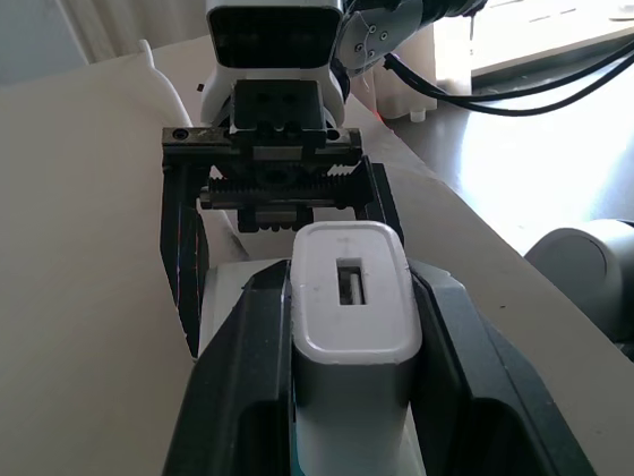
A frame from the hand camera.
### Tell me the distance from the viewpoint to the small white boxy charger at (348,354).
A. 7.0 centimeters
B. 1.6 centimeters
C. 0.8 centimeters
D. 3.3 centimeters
A. 7.0 centimeters

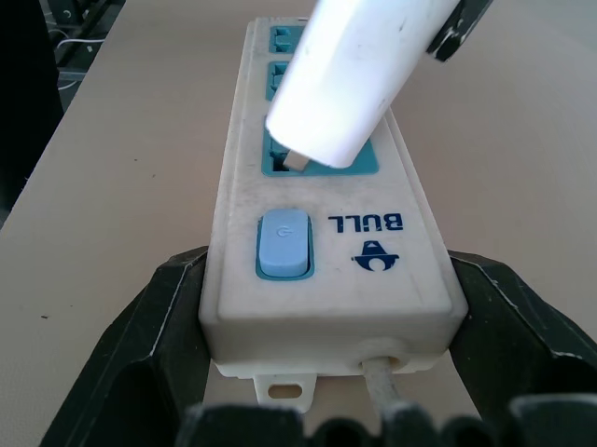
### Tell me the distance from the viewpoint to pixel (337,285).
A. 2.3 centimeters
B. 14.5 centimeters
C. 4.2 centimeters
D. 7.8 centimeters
D. 7.8 centimeters

